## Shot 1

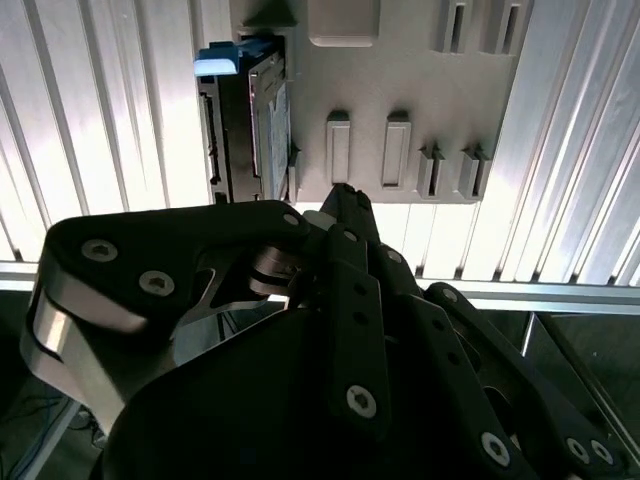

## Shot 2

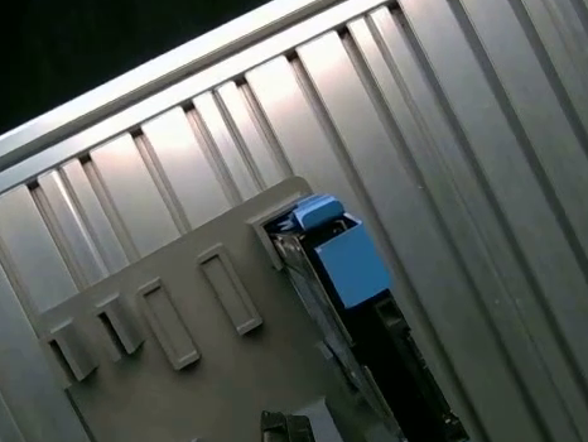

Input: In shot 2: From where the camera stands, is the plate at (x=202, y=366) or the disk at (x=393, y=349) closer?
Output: disk
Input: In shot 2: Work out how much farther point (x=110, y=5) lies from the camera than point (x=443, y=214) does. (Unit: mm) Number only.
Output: 802
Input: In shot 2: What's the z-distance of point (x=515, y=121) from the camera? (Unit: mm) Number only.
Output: 362
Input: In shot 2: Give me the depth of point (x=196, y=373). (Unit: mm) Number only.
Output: 330
